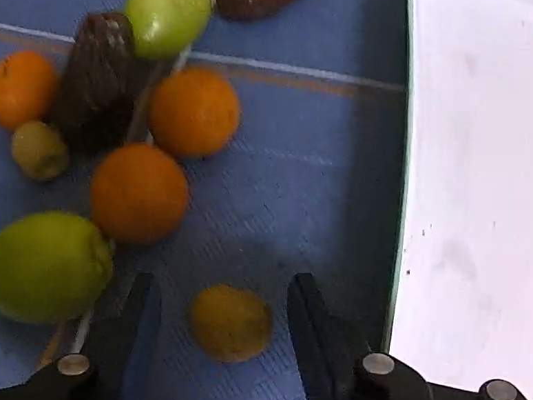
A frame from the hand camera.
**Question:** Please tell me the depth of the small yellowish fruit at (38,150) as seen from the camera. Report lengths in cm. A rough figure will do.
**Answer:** About 16 cm from the camera.

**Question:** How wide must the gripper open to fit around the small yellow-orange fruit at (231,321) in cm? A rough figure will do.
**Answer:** Best guess: 3 cm.

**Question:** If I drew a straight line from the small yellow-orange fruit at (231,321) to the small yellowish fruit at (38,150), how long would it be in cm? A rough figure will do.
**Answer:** Estimated: 10 cm.

